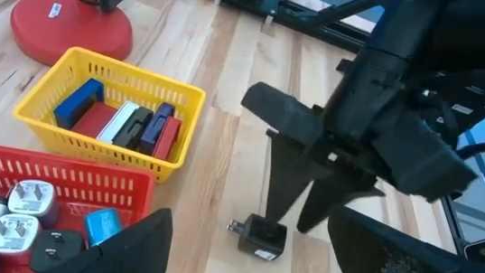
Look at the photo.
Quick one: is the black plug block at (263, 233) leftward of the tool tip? No
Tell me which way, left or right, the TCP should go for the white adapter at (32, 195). Left
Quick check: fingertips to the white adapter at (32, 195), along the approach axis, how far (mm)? Roughly 115mm
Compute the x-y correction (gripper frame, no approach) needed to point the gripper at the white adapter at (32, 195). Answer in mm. 169mm left, then 48mm down
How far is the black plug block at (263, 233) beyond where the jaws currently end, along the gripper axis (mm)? Roughly 143mm
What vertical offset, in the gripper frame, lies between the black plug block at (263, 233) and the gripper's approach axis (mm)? 101mm down
